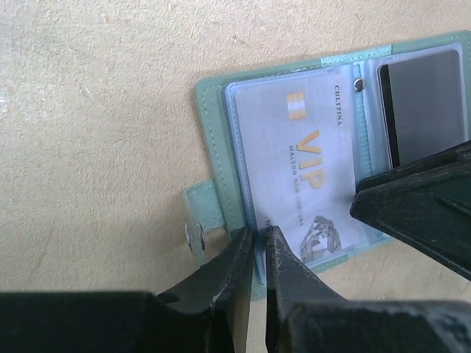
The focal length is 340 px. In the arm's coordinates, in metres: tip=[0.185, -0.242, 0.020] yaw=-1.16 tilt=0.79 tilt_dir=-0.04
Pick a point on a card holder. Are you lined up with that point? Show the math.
Card holder: pixel (215, 202)
Where the gripper would land if it went straight down: (252, 229)
Offset right in the picture ≈ -0.017 m
Offset up in the picture ≈ 0.014 m
Picture right, in the arm's axes = (cos(yaw), sin(yaw)) = (cos(-1.16), sin(-1.16)) = (0.399, -0.917)
Picture up, in the arm's axes = (-sin(yaw), cos(yaw)) = (0.917, 0.399)
Move = offset right × picture right + offset up × picture up = -0.017 × (0.399, -0.917) + 0.014 × (0.917, 0.399) = (0.006, 0.021) m
Target = tip + move = (0.185, -0.242) + (0.006, 0.021) = (0.191, -0.221) m
Length of the move = √(0.006² + 0.021²) = 0.022 m
Lined up (within 0.02 m)? 0.022 ≥ 0.02, so no
